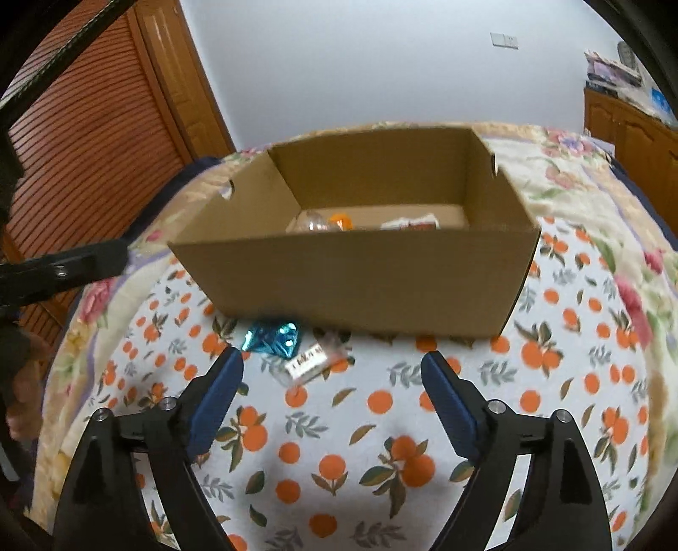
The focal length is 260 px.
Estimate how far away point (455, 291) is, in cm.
17.1
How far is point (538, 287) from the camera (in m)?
0.223
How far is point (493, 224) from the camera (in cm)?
20.9
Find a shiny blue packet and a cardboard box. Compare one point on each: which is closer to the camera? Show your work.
Shiny blue packet: pixel (279, 339), depth ≈ 24.7 cm
Cardboard box: pixel (455, 280), depth ≈ 16.3 cm
Comparison: 16.3 < 24.7
Answer: cardboard box
